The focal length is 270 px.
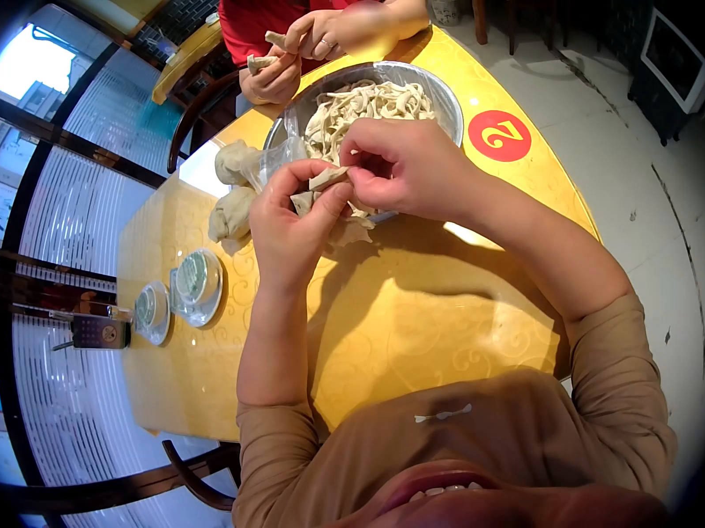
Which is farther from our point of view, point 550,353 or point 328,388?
point 328,388

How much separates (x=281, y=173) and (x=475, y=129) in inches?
11.97

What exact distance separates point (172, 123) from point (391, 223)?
2152 millimetres

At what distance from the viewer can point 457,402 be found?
0.765ft

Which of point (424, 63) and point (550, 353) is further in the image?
point (424, 63)

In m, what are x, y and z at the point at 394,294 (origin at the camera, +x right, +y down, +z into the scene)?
(0.053, 0.039, 0.341)

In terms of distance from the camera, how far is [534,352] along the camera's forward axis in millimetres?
260

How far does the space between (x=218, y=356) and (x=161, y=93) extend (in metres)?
1.626

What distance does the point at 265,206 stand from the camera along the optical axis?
0.197 meters

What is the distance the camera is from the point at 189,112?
71.4 cm

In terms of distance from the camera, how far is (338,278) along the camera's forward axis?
14.65 inches

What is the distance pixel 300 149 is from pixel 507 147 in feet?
0.978

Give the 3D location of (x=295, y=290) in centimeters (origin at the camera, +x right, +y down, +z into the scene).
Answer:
(-4.9, 2.3, 23.1)

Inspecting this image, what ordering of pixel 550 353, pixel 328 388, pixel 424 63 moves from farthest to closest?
1. pixel 424 63
2. pixel 328 388
3. pixel 550 353

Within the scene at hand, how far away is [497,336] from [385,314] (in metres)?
0.146

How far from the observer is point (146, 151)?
1282 millimetres

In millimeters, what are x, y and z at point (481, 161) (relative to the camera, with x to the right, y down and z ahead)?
(181, -146, 331)

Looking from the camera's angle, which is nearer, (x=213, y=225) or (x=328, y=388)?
(x=328, y=388)

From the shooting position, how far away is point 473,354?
29.1 cm

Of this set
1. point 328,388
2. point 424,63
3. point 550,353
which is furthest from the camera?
point 424,63

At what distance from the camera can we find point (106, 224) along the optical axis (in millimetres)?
954

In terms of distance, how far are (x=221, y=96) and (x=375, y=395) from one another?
1617mm

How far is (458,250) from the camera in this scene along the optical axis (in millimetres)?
319
